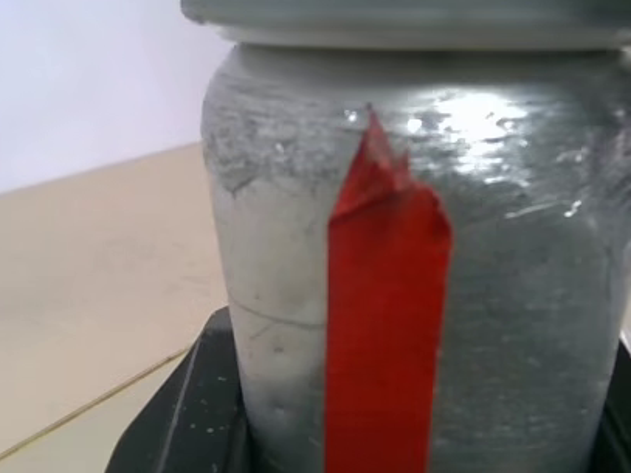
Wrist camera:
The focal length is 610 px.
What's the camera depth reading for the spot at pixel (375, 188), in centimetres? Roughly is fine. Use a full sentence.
In camera coordinates, the spot at pixel (375, 188) has a depth of 5 cm.

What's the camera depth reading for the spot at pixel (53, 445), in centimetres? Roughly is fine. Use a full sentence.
In camera coordinates, the spot at pixel (53, 445) has a depth of 25 cm.

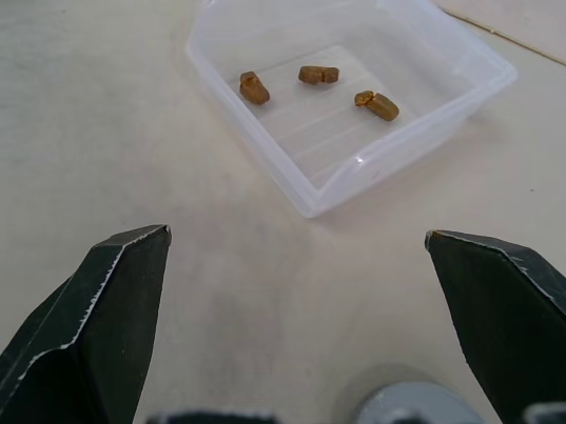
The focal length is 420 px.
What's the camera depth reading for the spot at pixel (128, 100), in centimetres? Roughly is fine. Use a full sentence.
In camera coordinates, the spot at pixel (128, 100) has a depth of 21 cm.

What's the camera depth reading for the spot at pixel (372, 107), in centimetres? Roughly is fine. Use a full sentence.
In camera coordinates, the spot at pixel (372, 107) has a depth of 23 cm.

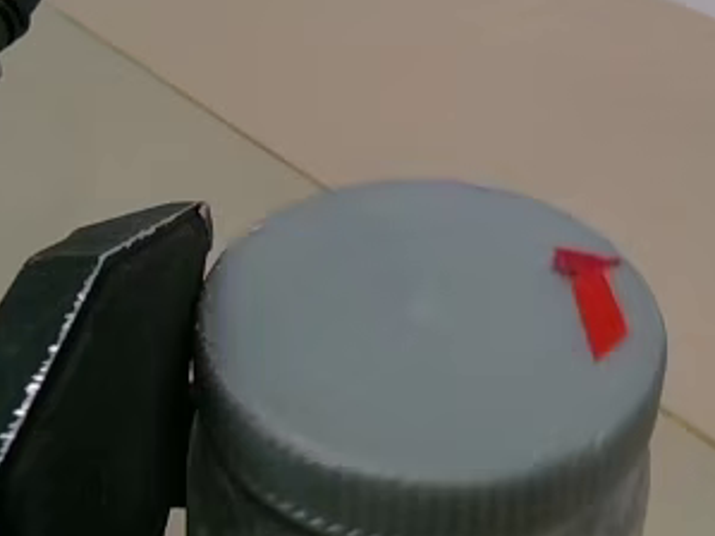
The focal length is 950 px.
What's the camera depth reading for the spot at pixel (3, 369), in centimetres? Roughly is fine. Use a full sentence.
In camera coordinates, the spot at pixel (3, 369) has a depth of 7 cm.

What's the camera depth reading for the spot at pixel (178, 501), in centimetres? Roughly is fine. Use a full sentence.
In camera coordinates, the spot at pixel (178, 501) has a depth of 9 cm.

